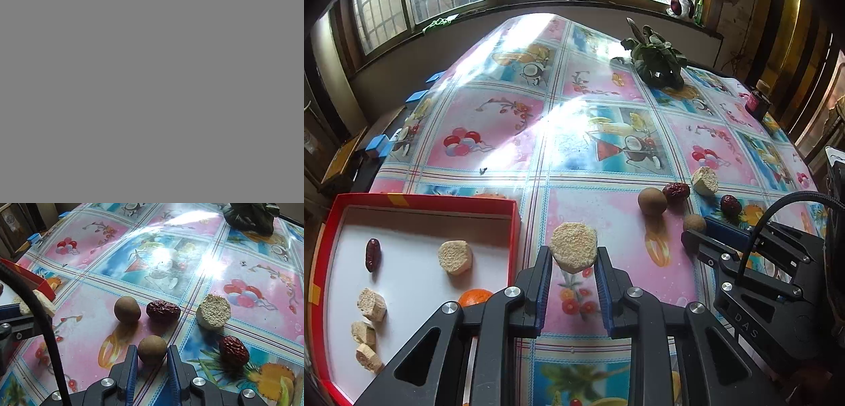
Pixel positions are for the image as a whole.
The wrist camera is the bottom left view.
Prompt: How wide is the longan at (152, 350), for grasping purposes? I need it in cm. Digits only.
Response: 2.1

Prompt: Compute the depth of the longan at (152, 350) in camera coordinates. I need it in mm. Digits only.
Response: 114

